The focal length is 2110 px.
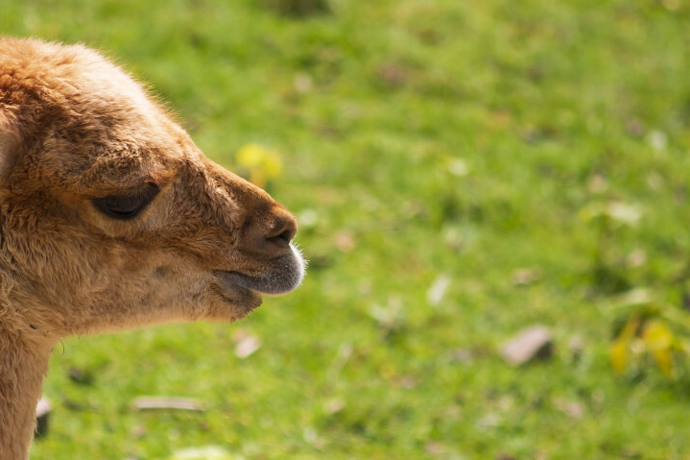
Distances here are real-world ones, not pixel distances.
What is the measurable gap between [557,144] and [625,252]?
5.85ft

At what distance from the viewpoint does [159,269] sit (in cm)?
553

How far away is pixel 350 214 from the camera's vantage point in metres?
13.1

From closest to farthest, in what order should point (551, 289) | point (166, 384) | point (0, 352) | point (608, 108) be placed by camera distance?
1. point (0, 352)
2. point (166, 384)
3. point (551, 289)
4. point (608, 108)

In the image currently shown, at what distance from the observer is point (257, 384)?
34.4ft

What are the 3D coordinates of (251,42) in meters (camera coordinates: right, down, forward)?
(-0.67, -1.35, 15.27)

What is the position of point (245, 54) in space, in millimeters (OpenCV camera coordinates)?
(-708, -1246, 15027)

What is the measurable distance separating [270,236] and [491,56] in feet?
34.6

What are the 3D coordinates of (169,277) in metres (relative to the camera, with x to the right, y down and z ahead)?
(-0.46, 0.12, 5.58)

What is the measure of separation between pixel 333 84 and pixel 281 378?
15.9 feet

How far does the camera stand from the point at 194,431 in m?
9.67

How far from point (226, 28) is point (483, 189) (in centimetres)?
264

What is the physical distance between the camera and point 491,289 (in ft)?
40.6

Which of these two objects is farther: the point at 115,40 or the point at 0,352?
the point at 115,40

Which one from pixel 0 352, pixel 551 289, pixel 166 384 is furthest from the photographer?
pixel 551 289

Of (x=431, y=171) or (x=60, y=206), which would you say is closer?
(x=60, y=206)

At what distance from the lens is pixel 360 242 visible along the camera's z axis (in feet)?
42.0

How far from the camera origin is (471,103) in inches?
603

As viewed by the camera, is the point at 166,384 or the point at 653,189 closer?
the point at 166,384

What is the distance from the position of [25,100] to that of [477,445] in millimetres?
5694

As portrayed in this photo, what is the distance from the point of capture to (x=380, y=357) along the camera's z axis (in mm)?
11190

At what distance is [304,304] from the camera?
11.7 meters

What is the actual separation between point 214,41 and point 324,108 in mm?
1027
